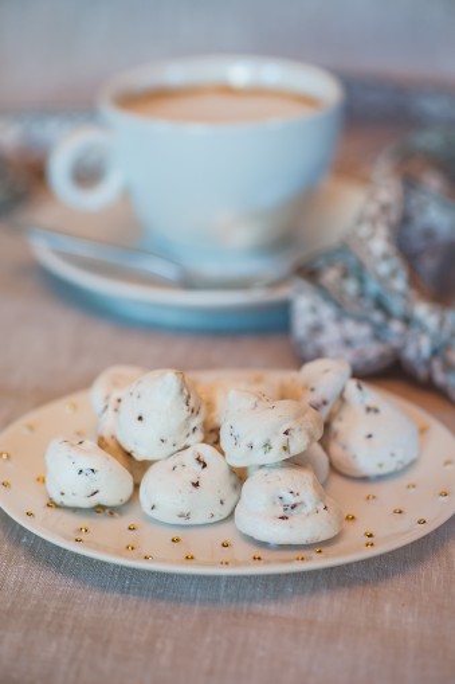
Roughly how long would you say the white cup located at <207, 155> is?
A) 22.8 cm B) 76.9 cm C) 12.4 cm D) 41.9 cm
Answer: C
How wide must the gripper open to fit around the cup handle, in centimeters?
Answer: 3.2 cm
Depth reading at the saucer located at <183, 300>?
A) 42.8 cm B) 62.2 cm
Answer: B
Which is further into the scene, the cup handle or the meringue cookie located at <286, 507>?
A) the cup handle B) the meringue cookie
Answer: A
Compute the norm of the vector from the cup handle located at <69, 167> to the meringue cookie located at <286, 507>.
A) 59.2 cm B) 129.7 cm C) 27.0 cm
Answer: C
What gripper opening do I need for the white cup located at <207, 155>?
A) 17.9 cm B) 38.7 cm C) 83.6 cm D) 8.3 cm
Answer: D
